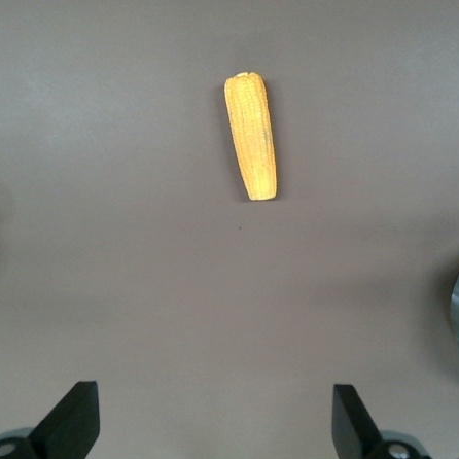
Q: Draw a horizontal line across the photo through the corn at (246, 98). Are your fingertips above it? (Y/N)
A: N
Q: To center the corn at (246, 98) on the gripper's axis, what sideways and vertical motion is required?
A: right 0.6 inches and up 7.9 inches
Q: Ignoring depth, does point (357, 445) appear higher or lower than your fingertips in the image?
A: lower
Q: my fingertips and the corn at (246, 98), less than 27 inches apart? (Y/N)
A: Y
